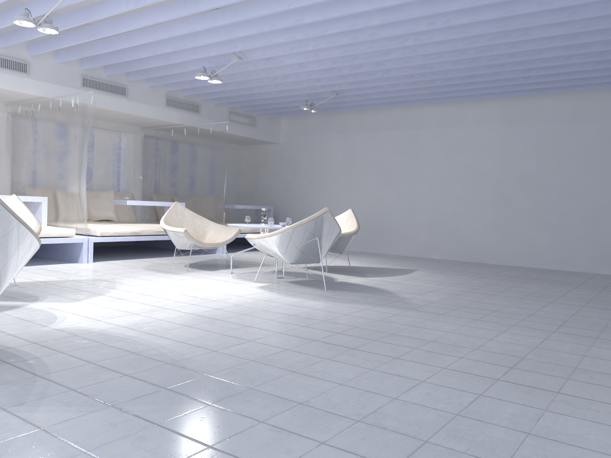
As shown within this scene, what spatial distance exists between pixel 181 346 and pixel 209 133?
578 centimetres

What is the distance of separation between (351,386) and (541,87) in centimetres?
613

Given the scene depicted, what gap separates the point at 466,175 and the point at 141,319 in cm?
635

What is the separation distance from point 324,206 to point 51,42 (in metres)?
5.33

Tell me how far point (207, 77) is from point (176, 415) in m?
5.16

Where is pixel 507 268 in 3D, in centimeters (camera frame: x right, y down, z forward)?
(289, 56, 757)

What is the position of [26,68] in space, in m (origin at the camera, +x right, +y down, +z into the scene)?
(-3.38, -1.95, 6.41)

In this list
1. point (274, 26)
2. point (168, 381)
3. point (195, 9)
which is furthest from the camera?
point (274, 26)

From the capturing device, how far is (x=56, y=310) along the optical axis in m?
3.49

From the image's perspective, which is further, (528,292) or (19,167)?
(19,167)

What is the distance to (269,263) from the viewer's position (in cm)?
693

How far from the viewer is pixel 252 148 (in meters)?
10.9

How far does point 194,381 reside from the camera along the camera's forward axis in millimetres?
2206

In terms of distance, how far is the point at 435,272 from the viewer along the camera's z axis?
6662 millimetres

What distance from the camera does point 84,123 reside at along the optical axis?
6160 millimetres

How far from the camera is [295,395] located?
2086mm

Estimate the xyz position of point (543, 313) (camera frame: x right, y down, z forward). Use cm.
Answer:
(183, 65, 407)

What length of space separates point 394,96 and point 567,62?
282cm

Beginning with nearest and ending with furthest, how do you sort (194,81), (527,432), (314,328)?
1. (527,432)
2. (314,328)
3. (194,81)

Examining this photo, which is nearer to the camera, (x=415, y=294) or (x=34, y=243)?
(x=34, y=243)

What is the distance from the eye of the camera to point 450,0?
4.46m

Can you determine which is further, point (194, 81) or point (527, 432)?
point (194, 81)

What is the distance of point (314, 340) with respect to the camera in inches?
117
